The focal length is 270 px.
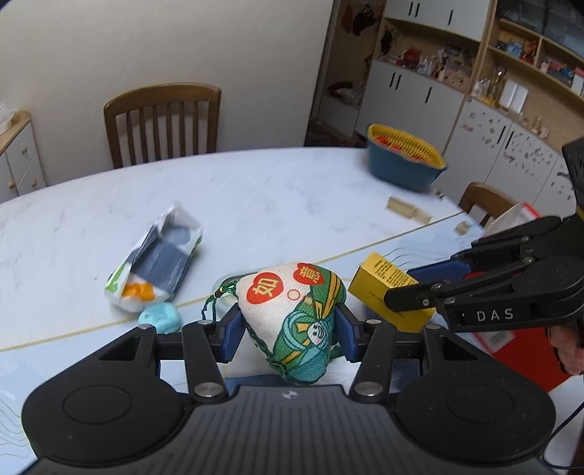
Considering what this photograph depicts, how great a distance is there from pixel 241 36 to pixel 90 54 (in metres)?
0.600

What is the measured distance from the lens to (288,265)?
0.501 ft

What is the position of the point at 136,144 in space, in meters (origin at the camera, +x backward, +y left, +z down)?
(-0.902, 0.596, -0.385)

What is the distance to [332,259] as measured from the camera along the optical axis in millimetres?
332

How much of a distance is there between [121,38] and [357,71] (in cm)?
260.7

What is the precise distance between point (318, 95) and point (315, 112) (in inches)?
8.34

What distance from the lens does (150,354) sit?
75 mm

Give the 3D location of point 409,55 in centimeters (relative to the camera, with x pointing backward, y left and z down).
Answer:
(-199.0, -116.7, -181.5)

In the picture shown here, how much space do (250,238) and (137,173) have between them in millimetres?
249

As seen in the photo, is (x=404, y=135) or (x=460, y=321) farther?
(x=404, y=135)

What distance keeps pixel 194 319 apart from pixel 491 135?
2.110 m

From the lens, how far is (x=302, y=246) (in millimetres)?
341

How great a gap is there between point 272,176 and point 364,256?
212 mm

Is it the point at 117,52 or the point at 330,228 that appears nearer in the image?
the point at 330,228

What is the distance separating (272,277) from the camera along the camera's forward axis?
142mm

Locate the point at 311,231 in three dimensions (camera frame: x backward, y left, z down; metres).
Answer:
(-0.364, -0.030, -0.015)

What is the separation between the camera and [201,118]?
38.57 inches

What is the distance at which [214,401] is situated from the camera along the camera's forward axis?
0.186ft

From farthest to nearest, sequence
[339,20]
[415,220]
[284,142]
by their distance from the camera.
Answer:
[339,20] > [284,142] > [415,220]

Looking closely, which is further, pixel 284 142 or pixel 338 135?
pixel 338 135

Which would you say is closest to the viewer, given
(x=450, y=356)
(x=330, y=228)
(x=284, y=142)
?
(x=450, y=356)

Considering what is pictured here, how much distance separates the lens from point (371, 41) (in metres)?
2.236

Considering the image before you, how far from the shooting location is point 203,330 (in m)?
0.102
